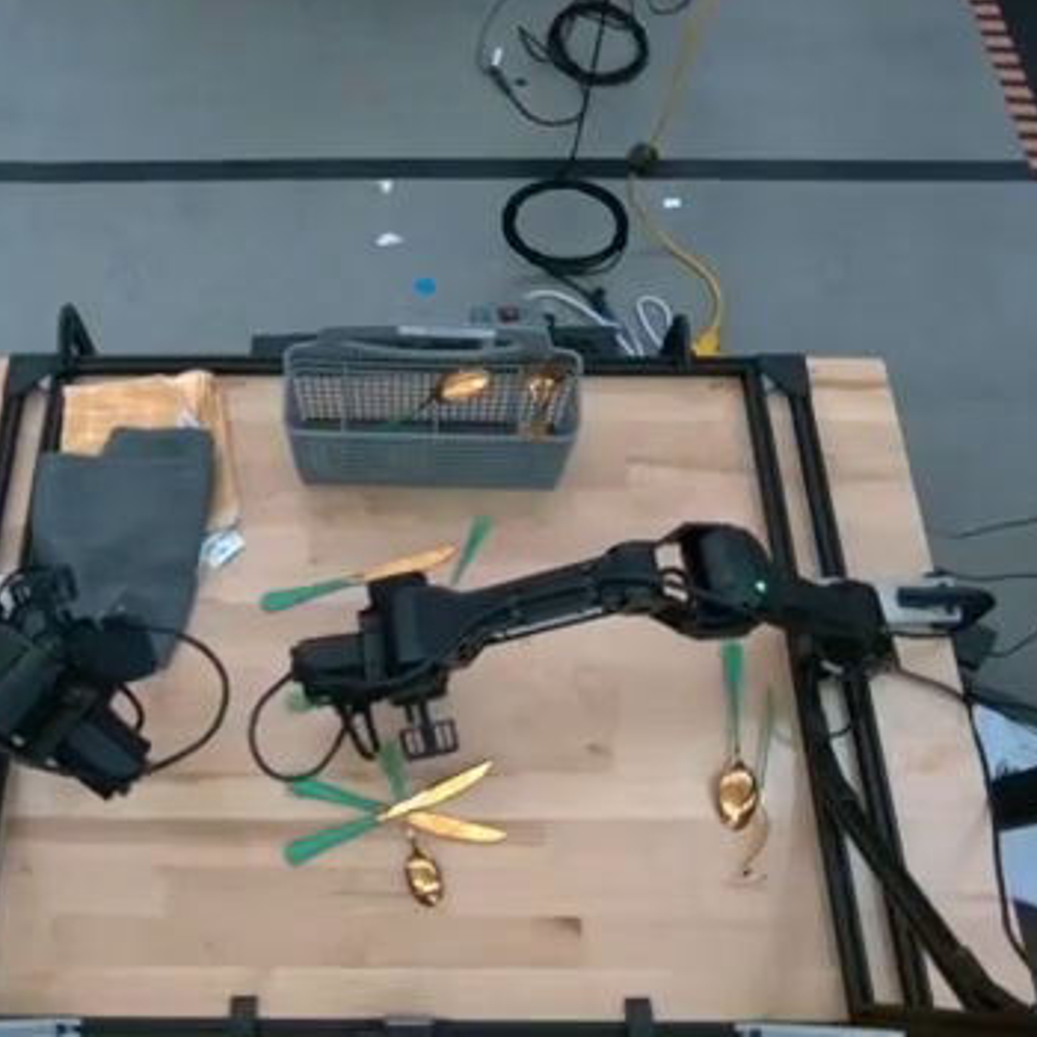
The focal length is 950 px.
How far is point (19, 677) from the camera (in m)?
0.658
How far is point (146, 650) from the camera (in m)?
0.819
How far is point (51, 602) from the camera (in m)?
0.826
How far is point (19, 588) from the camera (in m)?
0.824
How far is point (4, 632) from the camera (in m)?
0.665
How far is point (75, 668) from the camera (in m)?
0.691
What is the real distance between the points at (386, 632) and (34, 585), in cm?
31.4
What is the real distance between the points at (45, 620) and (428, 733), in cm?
36.9
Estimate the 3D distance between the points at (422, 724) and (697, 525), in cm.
33.6
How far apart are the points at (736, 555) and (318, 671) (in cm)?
35.7
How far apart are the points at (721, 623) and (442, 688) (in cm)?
32.6
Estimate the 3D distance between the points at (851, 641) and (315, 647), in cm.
50.0
